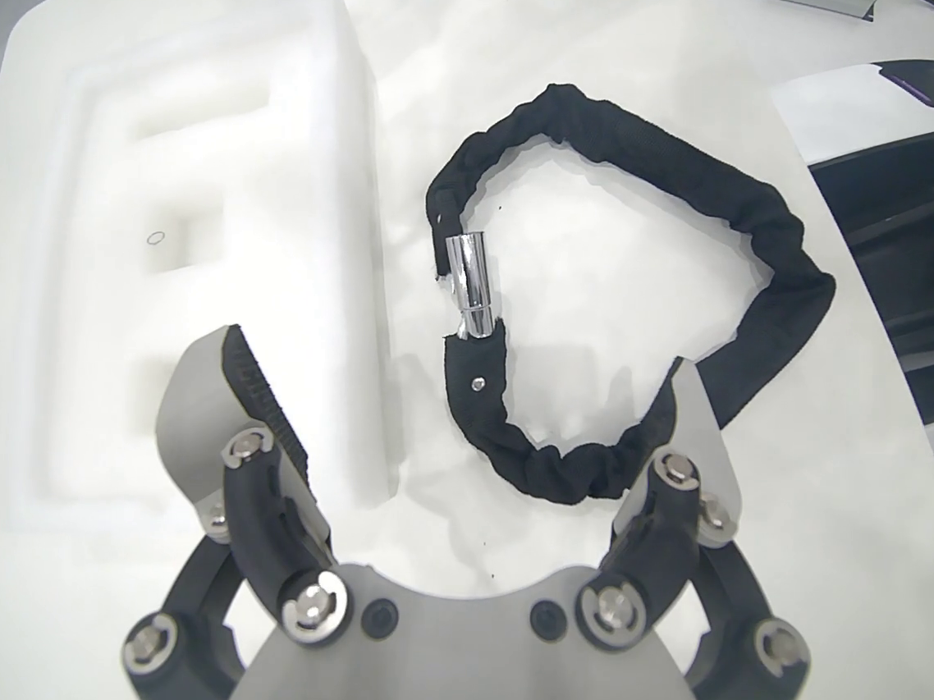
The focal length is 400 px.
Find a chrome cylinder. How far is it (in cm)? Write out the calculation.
Pixel: (472, 285)
Edge pixels: (463, 233), (481, 337)
Size in pixels = sqrt((481 - 463)**2 + (337 - 233)**2) = 106 px
True size ~ 5.0 cm
Distance from the camera = focal length * true size / size in pixels = 400 * 5.0 / 106 = 18.9 cm
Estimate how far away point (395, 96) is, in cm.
26.1
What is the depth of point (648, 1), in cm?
24.8
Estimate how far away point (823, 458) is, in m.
0.183
